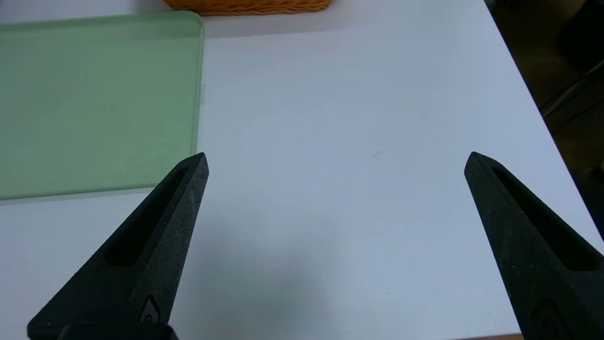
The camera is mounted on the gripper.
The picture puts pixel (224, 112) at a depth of 405 mm.
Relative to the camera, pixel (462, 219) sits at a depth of 336 mm.
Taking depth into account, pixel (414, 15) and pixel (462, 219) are 305 mm apart.
